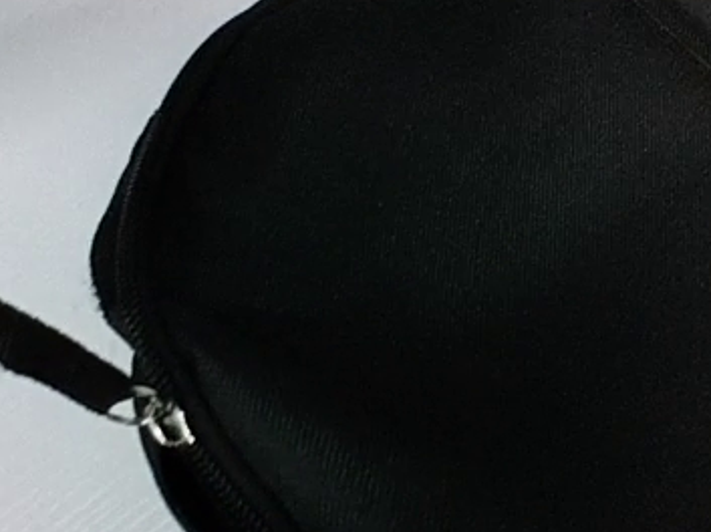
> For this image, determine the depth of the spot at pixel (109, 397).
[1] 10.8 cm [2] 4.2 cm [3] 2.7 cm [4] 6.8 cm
[1]
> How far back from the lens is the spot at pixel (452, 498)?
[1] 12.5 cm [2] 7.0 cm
[1]
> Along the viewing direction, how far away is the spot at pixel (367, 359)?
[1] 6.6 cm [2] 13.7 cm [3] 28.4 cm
[2]
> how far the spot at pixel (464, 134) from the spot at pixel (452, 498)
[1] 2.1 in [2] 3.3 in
[2]
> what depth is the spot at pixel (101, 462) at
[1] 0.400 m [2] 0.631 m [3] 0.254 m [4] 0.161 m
[3]
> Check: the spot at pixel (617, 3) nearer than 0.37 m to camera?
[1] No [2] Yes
[2]
